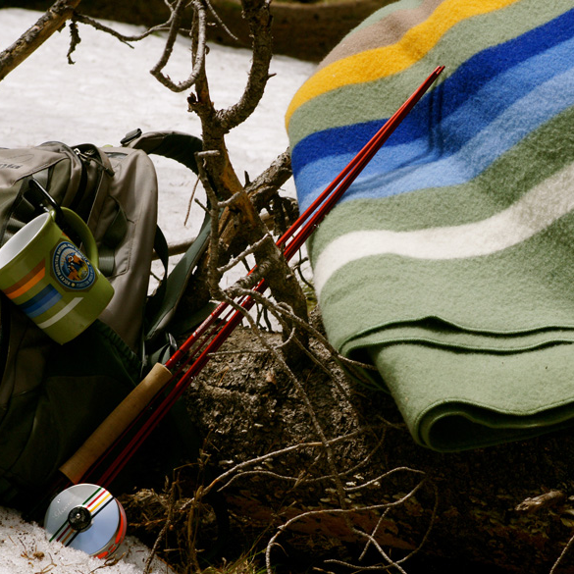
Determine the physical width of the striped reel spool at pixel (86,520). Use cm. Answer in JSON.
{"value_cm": 8.2}
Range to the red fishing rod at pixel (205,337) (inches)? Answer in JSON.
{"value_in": 40.7}
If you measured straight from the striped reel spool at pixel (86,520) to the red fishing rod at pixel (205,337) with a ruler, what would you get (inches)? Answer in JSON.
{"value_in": 9.3}
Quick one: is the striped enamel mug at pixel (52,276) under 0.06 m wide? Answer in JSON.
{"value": false}
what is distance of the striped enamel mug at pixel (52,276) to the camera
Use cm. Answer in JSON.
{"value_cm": 93.2}
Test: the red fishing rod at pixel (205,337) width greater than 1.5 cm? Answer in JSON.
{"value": true}
